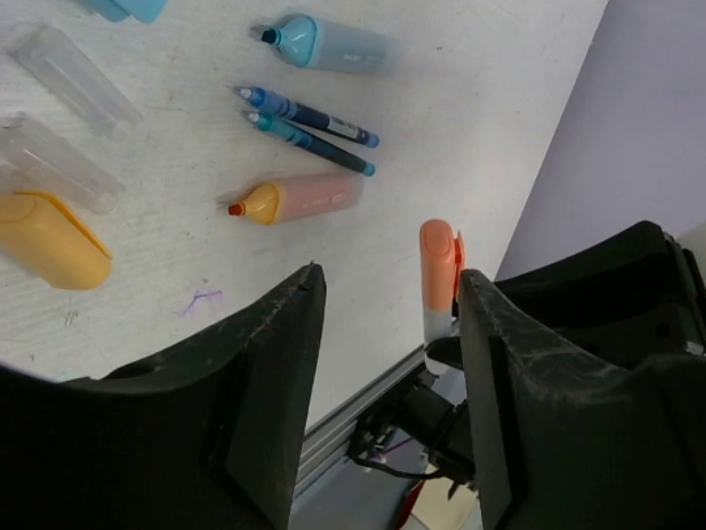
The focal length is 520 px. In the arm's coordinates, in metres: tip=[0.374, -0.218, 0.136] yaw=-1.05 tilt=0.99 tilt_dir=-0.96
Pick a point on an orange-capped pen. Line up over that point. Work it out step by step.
Orange-capped pen: at (442, 251)
Where the gripper would land: (135, 140)
Error right in the picture ≈ 0.049 m
Error up in the picture ≈ -0.044 m
Picture right, in the arm's axes = (cos(yaw), sin(yaw)) = (cos(-1.05), sin(-1.05)) = (0.498, -0.867)
Picture up, in the arm's axes = (-sin(yaw), cos(yaw)) = (0.867, 0.498)
Move = error right × picture right + error up × picture up = 0.049 × (0.498, -0.867) + (-0.044) × (0.867, 0.498) = (-0.014, -0.064) m
New position = tip + move = (0.374, -0.218) + (-0.014, -0.064) = (0.360, -0.282) m
Length of the move = √((-0.014)² + (-0.064)²) = 0.066 m
Lined up before moving (within 0.02 m)? 0.066 ≥ 0.02, so no
